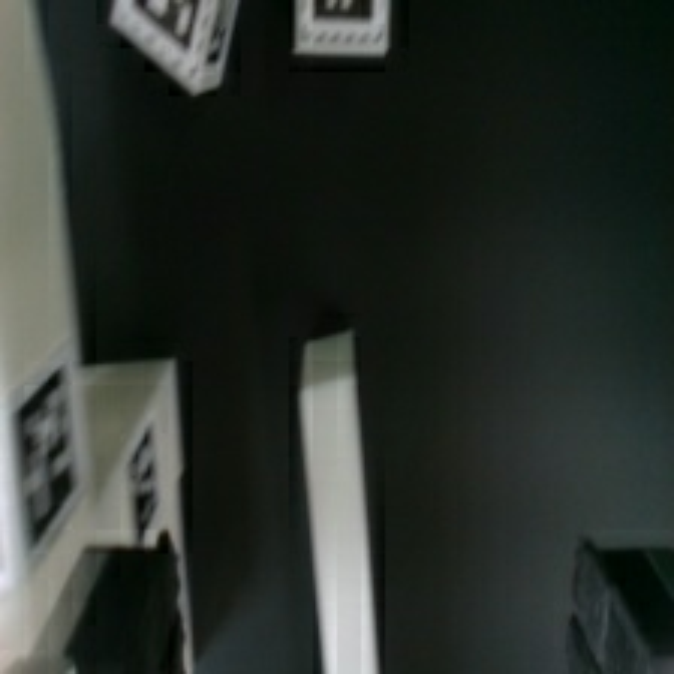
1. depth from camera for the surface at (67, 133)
191 mm
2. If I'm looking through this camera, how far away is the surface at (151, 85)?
188 mm
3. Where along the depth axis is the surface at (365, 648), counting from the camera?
200 mm
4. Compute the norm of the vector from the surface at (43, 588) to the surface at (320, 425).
93 mm
